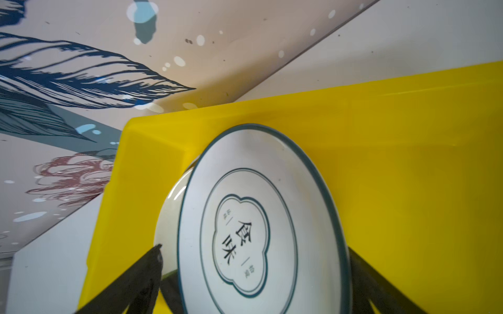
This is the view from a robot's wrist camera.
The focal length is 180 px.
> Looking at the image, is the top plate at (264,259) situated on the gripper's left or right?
Right
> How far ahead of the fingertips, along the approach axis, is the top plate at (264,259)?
2.0 centimeters
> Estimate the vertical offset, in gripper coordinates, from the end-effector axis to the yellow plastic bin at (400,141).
Up 2.1 centimeters
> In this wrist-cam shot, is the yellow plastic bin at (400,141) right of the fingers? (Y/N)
Y
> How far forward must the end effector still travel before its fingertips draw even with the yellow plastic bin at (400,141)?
9.4 centimeters
